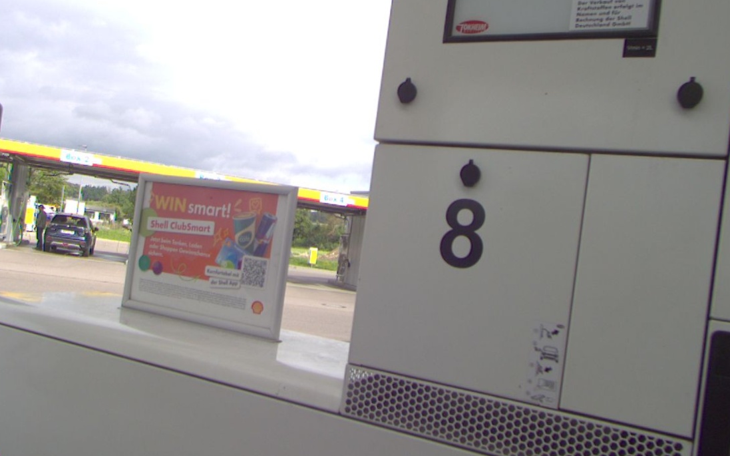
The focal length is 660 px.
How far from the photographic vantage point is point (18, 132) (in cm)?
197

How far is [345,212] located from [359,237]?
1227mm

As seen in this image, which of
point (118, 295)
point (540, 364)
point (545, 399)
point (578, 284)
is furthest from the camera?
point (578, 284)

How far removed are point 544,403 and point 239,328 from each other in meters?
6.05

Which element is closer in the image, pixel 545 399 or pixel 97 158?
pixel 545 399

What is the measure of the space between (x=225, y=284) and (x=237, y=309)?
6.85 meters

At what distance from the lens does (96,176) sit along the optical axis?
2564cm

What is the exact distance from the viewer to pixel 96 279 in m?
16.8

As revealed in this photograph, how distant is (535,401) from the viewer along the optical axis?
8976 mm

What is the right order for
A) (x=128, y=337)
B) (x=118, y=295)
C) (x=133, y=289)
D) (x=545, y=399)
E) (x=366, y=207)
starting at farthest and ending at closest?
(x=366, y=207)
(x=133, y=289)
(x=118, y=295)
(x=545, y=399)
(x=128, y=337)

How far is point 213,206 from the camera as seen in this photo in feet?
5.04

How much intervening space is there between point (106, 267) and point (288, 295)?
6.20 m

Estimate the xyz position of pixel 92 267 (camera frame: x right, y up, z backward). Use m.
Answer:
(-8.84, -1.25, -20.46)

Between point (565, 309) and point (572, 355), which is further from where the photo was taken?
point (565, 309)

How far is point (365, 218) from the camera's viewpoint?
94.0ft

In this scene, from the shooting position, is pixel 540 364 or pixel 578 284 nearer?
pixel 540 364

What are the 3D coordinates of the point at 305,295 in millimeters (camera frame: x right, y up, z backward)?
(-2098, -2255, -22688)

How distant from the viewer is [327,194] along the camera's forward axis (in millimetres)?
25733

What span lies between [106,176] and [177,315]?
17637 millimetres

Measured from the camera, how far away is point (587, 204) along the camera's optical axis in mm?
25603

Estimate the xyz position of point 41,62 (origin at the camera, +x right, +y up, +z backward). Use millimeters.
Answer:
(-1025, 506, -1994)

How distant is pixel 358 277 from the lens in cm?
2855

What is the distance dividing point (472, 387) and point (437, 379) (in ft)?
1.82
